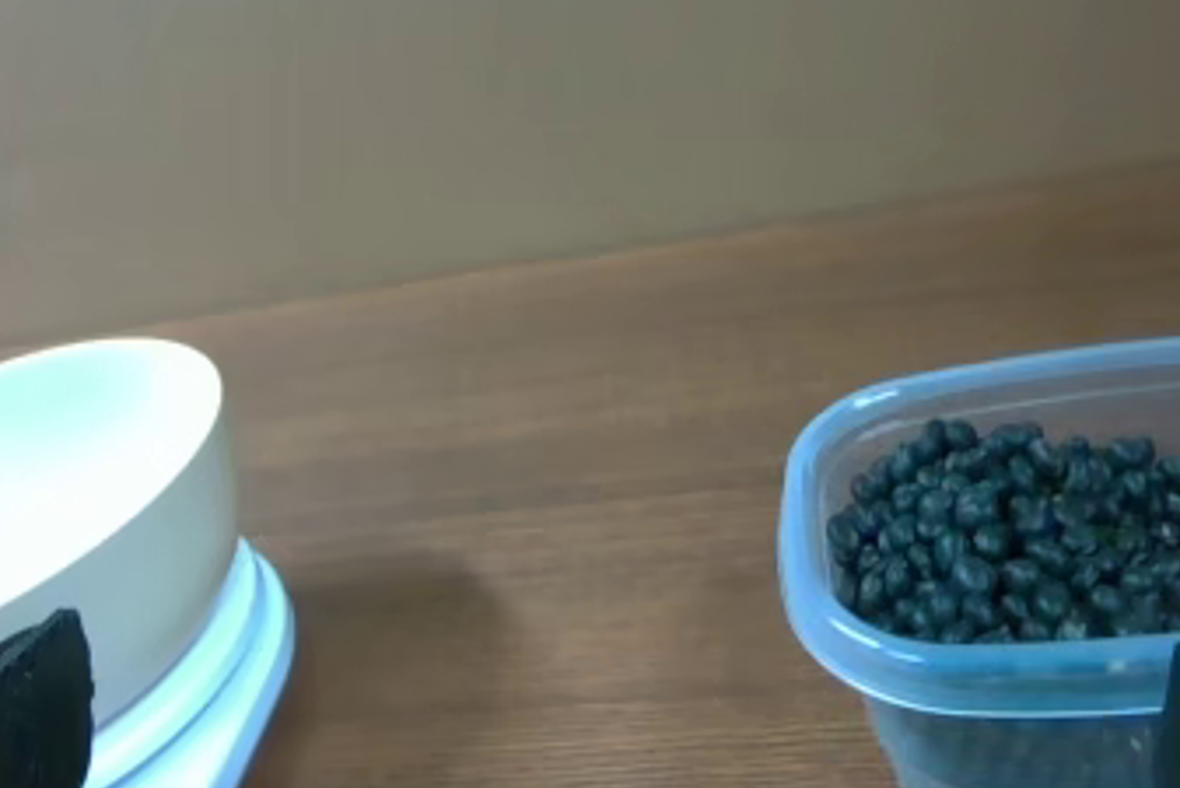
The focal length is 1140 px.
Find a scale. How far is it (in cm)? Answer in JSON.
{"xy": [176, 744], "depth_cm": 32.5}
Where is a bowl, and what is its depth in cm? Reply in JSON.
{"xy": [19, 495], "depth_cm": 40.5}
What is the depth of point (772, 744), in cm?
31.6
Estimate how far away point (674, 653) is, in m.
0.354
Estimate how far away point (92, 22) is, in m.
0.620
